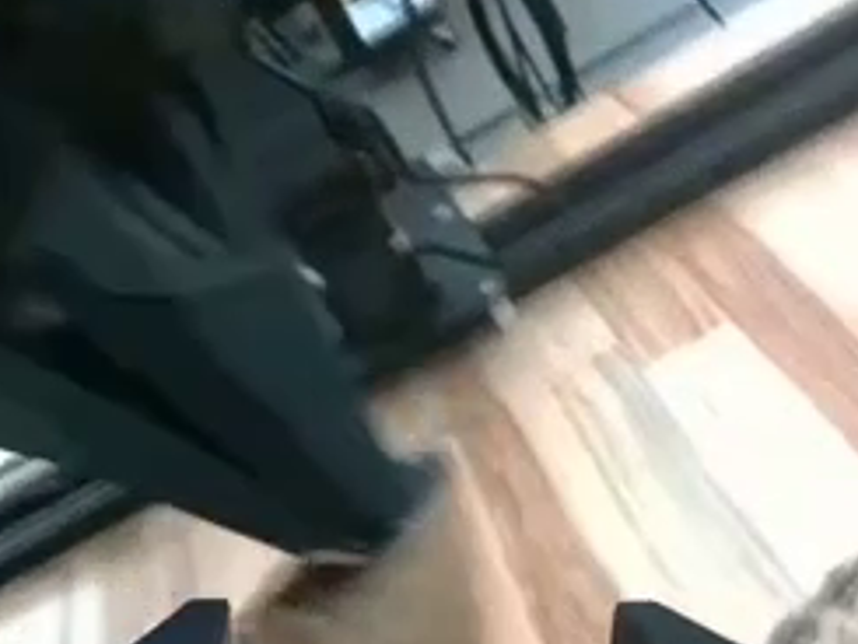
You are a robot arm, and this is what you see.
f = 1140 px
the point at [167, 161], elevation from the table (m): 0.27
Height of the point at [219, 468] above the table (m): 0.25
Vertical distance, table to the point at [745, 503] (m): 0.00
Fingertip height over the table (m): 0.24
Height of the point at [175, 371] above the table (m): 0.26
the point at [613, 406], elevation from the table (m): 0.00
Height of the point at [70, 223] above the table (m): 0.28
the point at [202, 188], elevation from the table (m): 0.27
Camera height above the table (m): 0.32
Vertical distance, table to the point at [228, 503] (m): 0.24
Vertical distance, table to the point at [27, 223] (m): 0.28
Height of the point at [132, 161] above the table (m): 0.27
